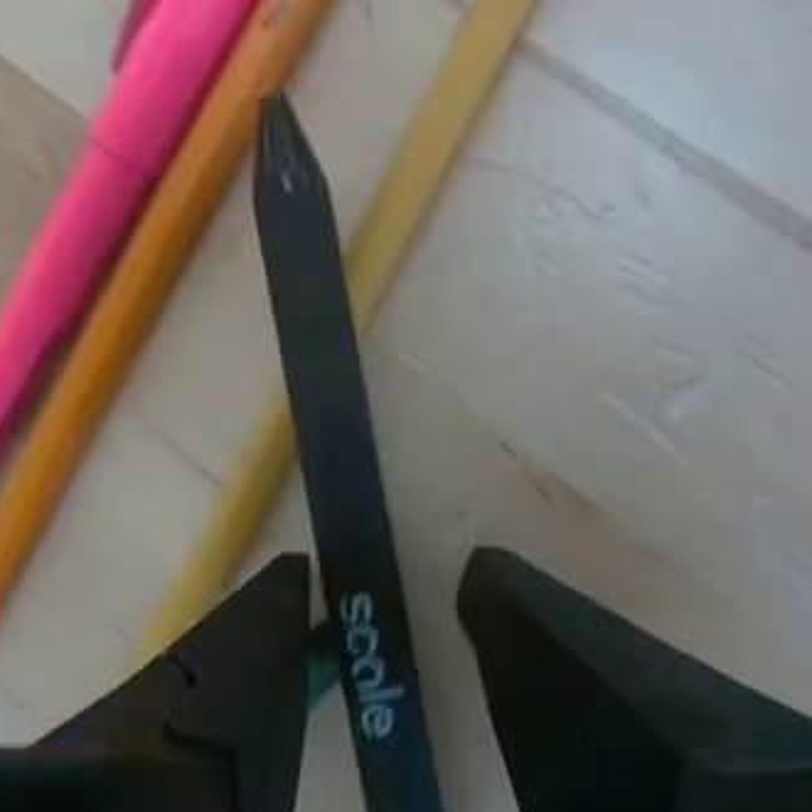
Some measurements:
Would you say the pink marker at pixel (141, 119) is to the left of my fingertips?
Options: No | Yes
Yes
In the wrist camera image, does the yellow pencil at pixel (471, 60) need to be moved right or left to be at the orange pencil at pixel (55, 439)?
Options: left | right
left
For reaching the orange pencil at pixel (55, 439), does the yellow pencil at pixel (471, 60) go up or down in the picture?
Options: down | up
down
